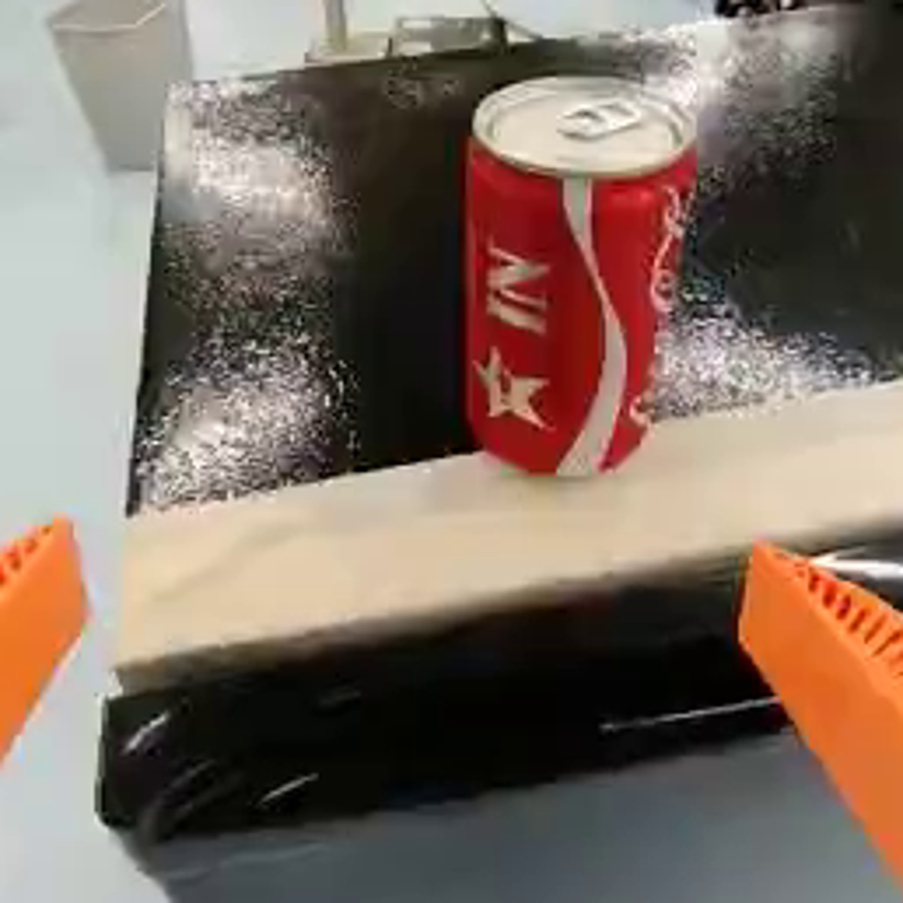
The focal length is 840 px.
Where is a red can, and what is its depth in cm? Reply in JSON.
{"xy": [579, 162], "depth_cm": 19.2}
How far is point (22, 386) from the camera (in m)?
1.522
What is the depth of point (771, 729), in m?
0.229
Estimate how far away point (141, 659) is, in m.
0.223
